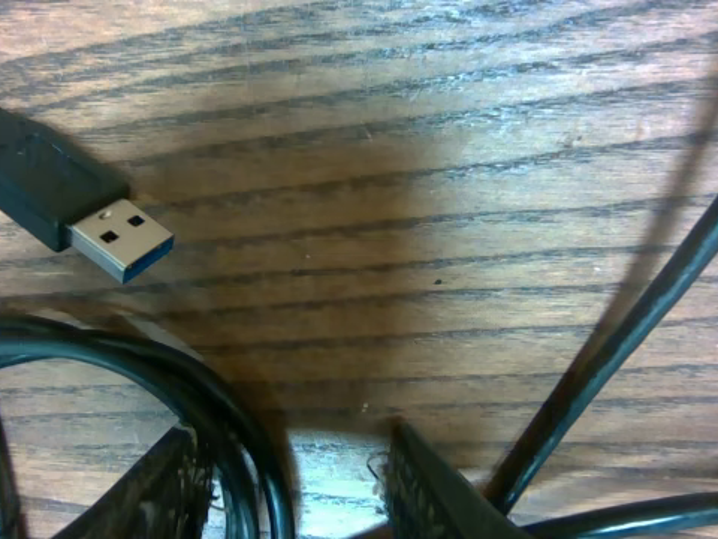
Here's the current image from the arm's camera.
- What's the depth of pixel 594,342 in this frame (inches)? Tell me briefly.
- Pixel 594,342 appears at a camera distance of 3.7 in.
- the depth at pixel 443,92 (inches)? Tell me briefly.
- The photo places pixel 443,92 at a depth of 3.4 in.
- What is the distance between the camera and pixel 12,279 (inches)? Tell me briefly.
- The distance between the lens and pixel 12,279 is 3.6 in.
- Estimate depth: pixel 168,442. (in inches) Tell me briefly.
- Judging by eye, pixel 168,442 is 2.9 in from the camera.
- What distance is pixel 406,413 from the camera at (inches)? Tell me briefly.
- Judging by eye, pixel 406,413 is 3.8 in from the camera.
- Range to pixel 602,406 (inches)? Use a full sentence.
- The estimated depth of pixel 602,406 from the camera is 3.8 in.
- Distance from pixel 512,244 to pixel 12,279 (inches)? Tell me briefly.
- The 3D distance between pixel 12,279 and pixel 512,244 comes to 3.8 in.
